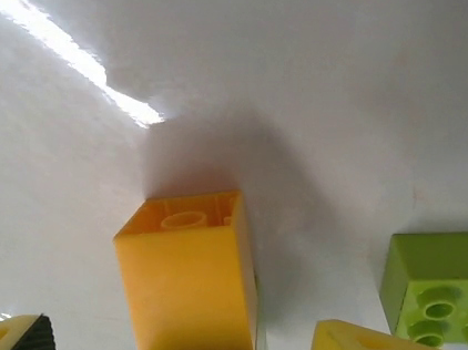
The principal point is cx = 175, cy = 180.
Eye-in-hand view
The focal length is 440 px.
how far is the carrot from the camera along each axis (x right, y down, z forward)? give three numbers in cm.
(0.4, 3.7, 11.2)
